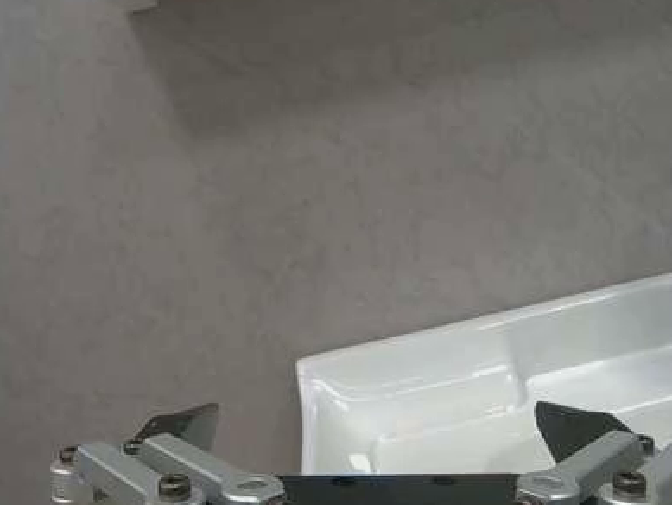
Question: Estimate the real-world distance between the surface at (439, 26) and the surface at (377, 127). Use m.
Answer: about 0.110 meters

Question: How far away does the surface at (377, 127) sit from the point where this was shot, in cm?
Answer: about 66.2 centimeters

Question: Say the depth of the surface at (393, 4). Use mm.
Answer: about 639 millimeters

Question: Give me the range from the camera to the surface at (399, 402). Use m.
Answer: about 0.660 meters

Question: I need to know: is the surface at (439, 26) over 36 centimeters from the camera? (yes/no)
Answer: yes

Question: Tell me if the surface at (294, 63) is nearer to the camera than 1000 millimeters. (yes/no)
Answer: yes

